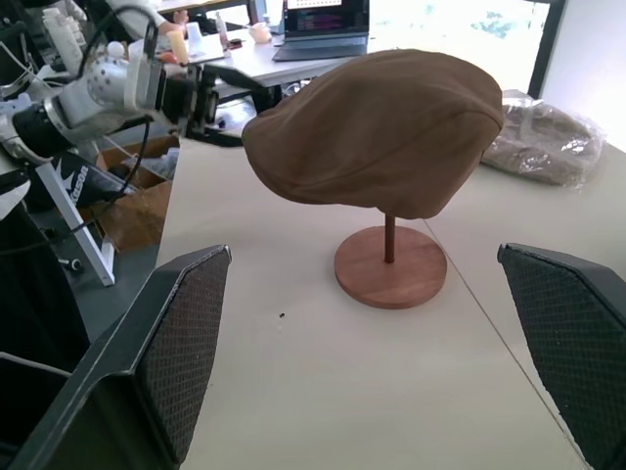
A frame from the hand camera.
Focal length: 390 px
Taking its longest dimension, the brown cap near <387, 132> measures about 22 cm.
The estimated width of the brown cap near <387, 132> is 14 cm.
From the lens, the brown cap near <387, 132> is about 32 cm away.
